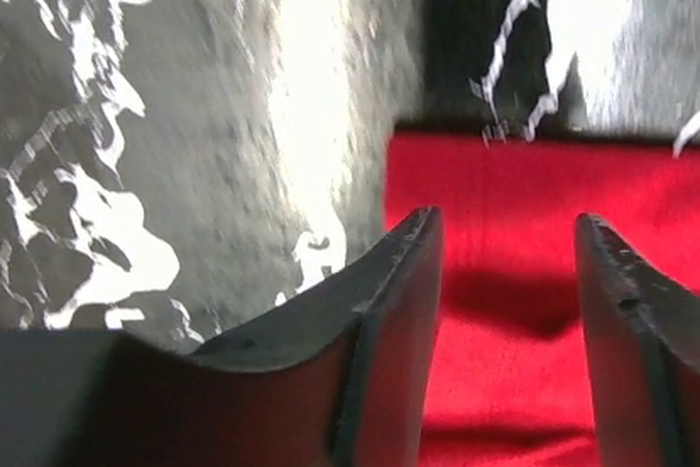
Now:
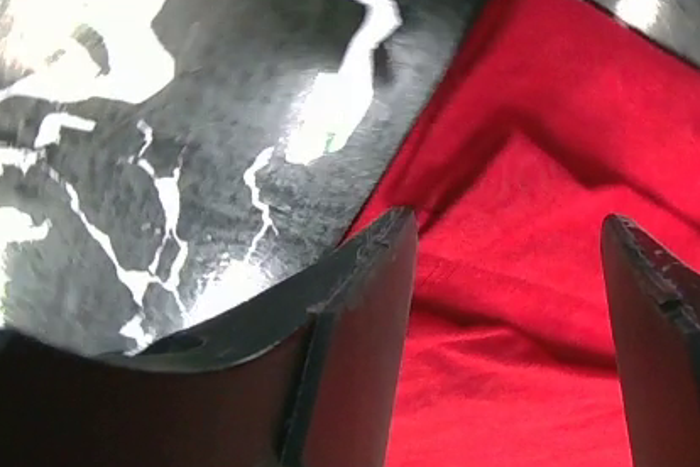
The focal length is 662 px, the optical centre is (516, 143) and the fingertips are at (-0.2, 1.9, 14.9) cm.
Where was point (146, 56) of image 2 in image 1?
[151, 250]
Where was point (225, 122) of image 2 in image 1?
[237, 286]
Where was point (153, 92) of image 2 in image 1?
[172, 278]
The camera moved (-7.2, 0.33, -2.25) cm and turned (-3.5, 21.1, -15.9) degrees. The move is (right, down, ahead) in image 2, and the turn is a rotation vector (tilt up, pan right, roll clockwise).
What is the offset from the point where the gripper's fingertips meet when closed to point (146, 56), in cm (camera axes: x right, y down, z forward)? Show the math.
In image 1: (151, 250)
Lens distortion: small
Without the rotation = (151, 250) rotated by (3.5, -21.1, 15.9) degrees = (-284, 57)
Shift in x = -284 − 146 = -430 px
Pixels from centre = -284 − 516 = -800 px
Depth = (focal length × move right − pixels from centre × move ahead) / shift = (662 × (-7.2) − (-800) × (-2.25)) / (-430) = (-4766.4 − 1800) / (-430) = -6566.4 / (-430) = 15.3 cm
Right of the camera = (x − centre x) × depth / focal length = (146 − 516) × 15.3 / 662 = -8.6 cm
Down from the camera = (y − centre y) × depth / focal length = (56 − 143) × 15.3 / 662 = -2.0 cm
From the fingertips = (right, down, depth) − fingertips = (-8.6, -2.0, 15.3) − (-0.2, 1.9, 14.9) = (-8.4, -3.9, 0.4) cm
Between the fingers? no
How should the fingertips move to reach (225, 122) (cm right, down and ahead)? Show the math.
In image 1: (237, 286)
Lens distortion: small
Without the rotation = (237, 286) rotated by (3.5, -21.1, 15.9) degrees = (-150, 135)
Shift in x = -150 − 225 = -375 px
Pixels from centre = -150 − 516 = -666 px
Depth = (focal length × move right − pixels from centre × move ahead) / shift = (662 × (-7.2) − (-666) × (-2.25)) / (-375) = (-4766.4 − 1498.5) / (-375) = -6264.9 / (-375) = 16.7 cm
Right of the camera = (x − centre x) × depth / focal length = (225 − 516) × 16.7 / 662 = -7.3 cm
Down from the camera = (y − centre y) × depth / focal length = (122 − 143) × 16.7 / 662 = -0.5 cm
From the fingertips = (right, down, depth) − fingertips = (-7.3, -0.5, 16.7) − (-0.2, 1.9, 14.9) = (-7.1, -2.4, 1.8) cm
Between the fingers? no
